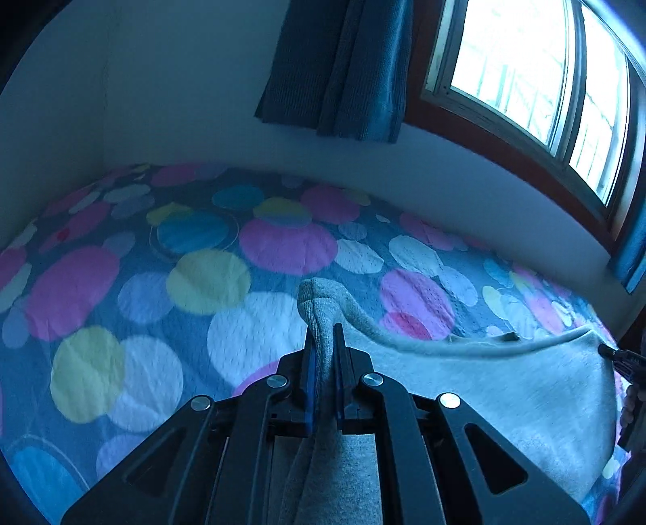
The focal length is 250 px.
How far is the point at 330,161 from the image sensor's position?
515mm

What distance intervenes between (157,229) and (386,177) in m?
0.474

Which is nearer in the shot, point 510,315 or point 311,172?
point 510,315

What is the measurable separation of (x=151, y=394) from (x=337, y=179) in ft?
1.734

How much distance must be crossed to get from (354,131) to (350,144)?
0.155 meters

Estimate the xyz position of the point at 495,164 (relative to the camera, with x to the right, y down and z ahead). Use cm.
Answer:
(42.5, -26.0, 45.9)

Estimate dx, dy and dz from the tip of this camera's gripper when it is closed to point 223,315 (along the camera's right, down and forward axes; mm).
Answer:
(-101, 11, 101)

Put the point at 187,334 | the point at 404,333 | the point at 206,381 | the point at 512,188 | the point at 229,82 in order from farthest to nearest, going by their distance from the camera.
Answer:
the point at 512,188 → the point at 229,82 → the point at 404,333 → the point at 187,334 → the point at 206,381

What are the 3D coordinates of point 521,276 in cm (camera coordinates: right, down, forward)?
(52.9, 1.7, 50.1)

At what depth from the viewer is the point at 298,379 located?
3.13 inches

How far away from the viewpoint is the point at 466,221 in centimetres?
55.6

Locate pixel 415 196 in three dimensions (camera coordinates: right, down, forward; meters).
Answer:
(0.218, -0.176, 0.541)

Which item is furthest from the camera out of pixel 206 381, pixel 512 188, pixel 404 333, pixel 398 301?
pixel 512 188

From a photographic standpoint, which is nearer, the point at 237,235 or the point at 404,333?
the point at 404,333

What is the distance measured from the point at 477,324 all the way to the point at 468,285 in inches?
3.67

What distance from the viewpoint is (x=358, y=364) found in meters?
0.090

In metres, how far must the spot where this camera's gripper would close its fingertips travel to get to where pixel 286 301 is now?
0.147

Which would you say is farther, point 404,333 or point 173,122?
point 173,122

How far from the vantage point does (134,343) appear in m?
0.173

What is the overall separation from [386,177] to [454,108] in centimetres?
26.0

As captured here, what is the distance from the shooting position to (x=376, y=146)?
485 mm

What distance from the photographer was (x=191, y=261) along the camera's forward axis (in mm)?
277

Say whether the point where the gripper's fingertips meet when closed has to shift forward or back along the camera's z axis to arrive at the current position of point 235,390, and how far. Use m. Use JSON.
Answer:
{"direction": "forward", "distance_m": 0.046}

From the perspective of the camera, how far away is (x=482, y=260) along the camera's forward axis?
49.5cm

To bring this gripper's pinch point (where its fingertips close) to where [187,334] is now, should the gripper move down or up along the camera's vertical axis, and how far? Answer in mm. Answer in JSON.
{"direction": "down", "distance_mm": 26}

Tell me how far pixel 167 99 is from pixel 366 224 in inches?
23.25

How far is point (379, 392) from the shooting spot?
0.071 metres
